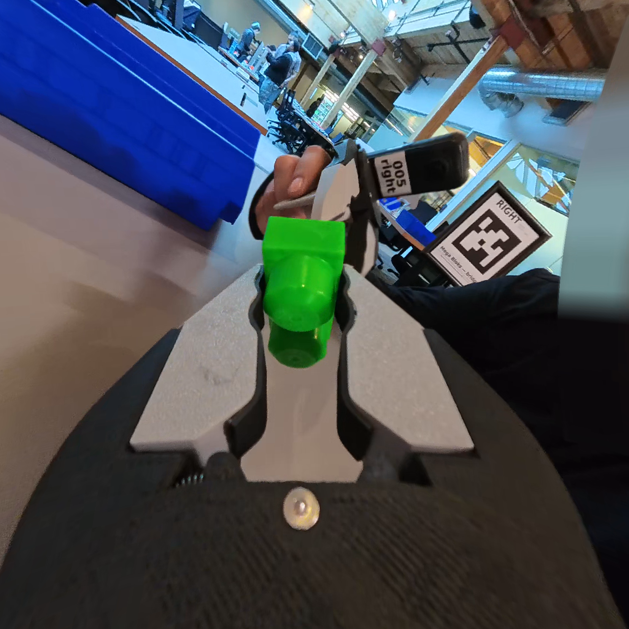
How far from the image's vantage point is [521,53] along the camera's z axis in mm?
3501

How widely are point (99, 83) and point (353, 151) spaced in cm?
23.4

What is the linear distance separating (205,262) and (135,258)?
0.239 feet

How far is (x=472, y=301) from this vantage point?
48.1 centimetres

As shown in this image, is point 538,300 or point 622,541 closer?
point 622,541

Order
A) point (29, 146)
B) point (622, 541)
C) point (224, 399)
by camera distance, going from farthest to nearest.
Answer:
point (622, 541)
point (29, 146)
point (224, 399)

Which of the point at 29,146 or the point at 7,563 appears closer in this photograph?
the point at 7,563

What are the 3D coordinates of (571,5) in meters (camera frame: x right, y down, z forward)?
(2.404, -2.910, 2.761)

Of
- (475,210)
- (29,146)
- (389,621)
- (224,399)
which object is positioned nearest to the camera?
(389,621)

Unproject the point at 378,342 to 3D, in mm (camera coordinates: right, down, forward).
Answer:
(18, 8, 90)

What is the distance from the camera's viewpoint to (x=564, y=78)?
313.1 cm

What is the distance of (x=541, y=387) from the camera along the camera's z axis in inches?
15.25

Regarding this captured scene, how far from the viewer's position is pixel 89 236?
0.230 metres

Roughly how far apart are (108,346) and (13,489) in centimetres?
8.0

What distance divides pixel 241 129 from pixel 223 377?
20.04 inches

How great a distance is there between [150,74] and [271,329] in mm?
479

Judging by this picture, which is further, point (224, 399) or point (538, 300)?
point (538, 300)

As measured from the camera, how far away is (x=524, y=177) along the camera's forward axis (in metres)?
4.523

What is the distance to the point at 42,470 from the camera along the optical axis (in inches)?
5.09

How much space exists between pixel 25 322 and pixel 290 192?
18.0 centimetres

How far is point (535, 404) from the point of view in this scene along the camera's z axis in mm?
386

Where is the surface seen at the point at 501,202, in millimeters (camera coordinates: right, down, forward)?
(577, -353, 946)

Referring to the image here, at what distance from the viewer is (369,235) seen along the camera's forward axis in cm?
25.3
